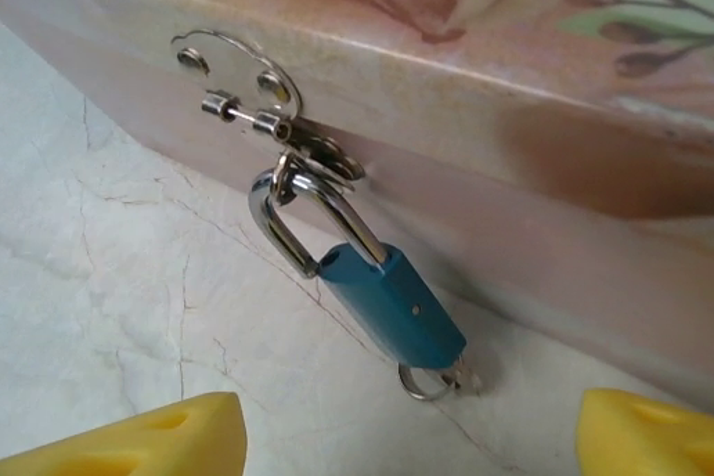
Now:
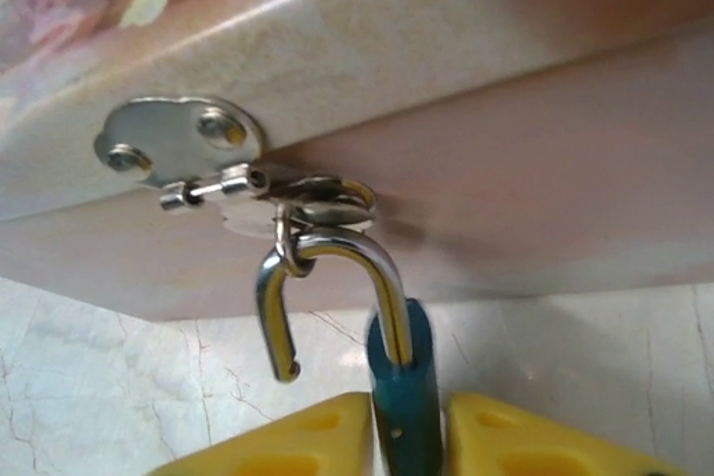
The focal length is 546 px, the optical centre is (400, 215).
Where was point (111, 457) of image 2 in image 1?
[56, 396]
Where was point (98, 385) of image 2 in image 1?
[51, 314]
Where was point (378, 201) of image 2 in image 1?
moved
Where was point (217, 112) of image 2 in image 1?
moved
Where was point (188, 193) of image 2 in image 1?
moved
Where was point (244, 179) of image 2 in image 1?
moved
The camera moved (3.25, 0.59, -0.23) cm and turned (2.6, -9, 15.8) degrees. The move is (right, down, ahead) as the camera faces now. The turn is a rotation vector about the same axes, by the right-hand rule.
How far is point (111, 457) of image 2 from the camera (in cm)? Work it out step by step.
In image 1: (56, 396)
Lens distortion: small
With the camera's turn undone = (56, 396) rotated by (-2.6, 9, -15.8) degrees = (220, 481)
Shift in x = 220 - 111 = 109 px
Pixels from centre = 220 - 400 = -180 px
Depth = (focal length * move right - pixels from centre * move ahead) / shift = (546 * 3.25 - (-180) * (-0.23)) / 109 = (1774.5 - 41.4) / 109 = 1733.1 / 109 = 15.9 cm
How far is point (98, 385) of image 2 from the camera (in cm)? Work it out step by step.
In image 1: (51, 314)
Lens distortion: small
With the camera's turn undone = (51, 314) rotated by (-2.6, 9, -15.8) degrees = (197, 405)
Shift in x = 197 - 98 = 99 px
Pixels from centre = 197 - 400 = -203 px
Depth = (focal length * move right - pixels from centre * move ahead) / shift = (546 * 3.25 - (-203) * (-0.23)) / 99 = (1774.5 - 46.69) / 99 = 1727.81 / 99 = 17.5 cm
